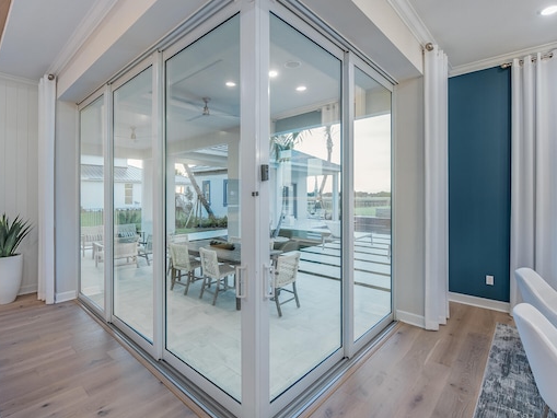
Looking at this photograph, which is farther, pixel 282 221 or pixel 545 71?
pixel 545 71

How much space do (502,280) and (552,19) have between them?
8.69 ft

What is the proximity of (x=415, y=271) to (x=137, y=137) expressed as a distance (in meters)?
3.10

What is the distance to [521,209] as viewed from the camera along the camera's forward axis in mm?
3521

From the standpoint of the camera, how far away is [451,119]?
3.98 m

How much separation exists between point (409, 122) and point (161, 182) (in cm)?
257

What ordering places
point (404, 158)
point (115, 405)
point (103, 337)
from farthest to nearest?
point (404, 158), point (103, 337), point (115, 405)

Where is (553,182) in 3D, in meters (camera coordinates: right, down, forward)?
(2.76, -0.27, 3.33)

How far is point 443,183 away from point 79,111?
442 centimetres

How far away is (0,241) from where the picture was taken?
3269 millimetres

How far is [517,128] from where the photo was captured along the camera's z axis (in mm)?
3504

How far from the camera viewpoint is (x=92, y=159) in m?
3.38

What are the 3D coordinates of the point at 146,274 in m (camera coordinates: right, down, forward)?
(-1.22, 0.60, 2.64)

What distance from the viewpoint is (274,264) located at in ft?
6.37

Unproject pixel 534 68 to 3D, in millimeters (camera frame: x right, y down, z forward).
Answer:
(2659, -1475, 3420)

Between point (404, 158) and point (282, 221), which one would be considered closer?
point (282, 221)

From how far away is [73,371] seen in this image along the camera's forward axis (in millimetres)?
2137

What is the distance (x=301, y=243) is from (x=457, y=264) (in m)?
2.64

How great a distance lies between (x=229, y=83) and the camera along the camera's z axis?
78.3 inches

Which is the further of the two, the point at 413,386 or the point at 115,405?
the point at 413,386

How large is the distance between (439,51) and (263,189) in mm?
2682

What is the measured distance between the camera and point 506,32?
121 inches

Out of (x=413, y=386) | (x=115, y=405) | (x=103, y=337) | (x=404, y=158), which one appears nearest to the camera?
(x=115, y=405)
